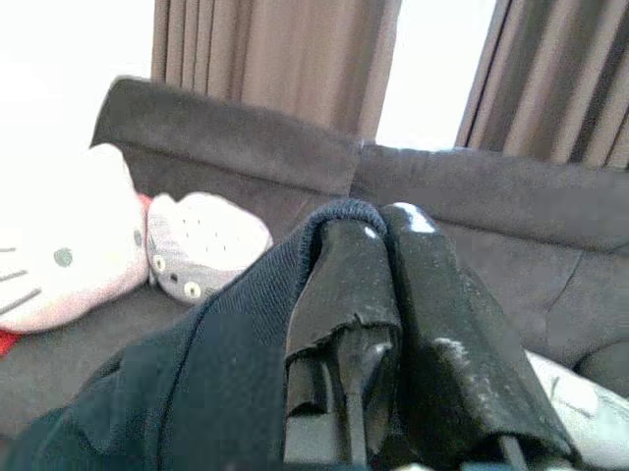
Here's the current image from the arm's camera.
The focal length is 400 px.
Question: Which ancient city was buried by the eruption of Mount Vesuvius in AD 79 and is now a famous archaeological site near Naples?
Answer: The city was Pompeii.

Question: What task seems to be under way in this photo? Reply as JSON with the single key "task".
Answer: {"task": "picking up or handling a dark cloth item"}

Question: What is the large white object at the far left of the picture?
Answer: It is a white plush toy with whiskers.

Question: ok so the spot at pixel (509,25) and the garment at (227,363), which one is further away from the camera in this shot
Answer: The spot at pixel (509,25).

Question: How far from the camera would you say the spot at pixel (598,80) is?
Answer: Roughly 1.154 metres.

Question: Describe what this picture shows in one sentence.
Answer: A black gripper holds a dark navy cloth in front of a grey sofa with plush toys on it and brown curtains behind.

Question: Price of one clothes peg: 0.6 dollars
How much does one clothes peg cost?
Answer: 0.6 dollars

